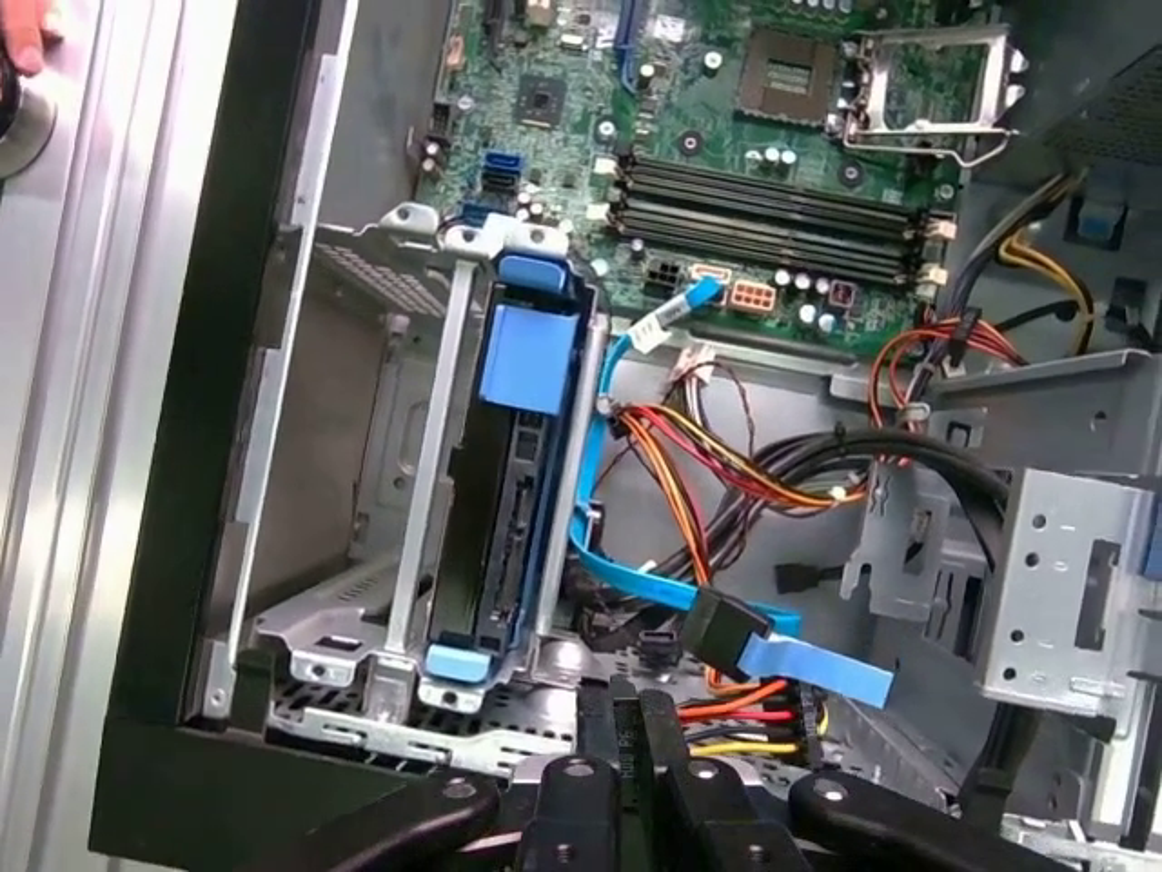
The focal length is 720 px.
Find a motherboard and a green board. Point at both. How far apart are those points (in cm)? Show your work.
Motherboard: pixel (667, 131), depth ~ 33.0 cm
Green board: pixel (485, 80), depth ~ 33.0 cm
Difference across the image ~ 8.7 cm
Depth difference = 33.0 - 33.0 = 0.0 cm
Total distance = sqrt(difference across the image**2 + depth difference**2) = sqrt(8.7**2 + 0.0**2) = 8.7 cm
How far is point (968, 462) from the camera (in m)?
0.25
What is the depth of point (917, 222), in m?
0.32
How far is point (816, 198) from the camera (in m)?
0.32
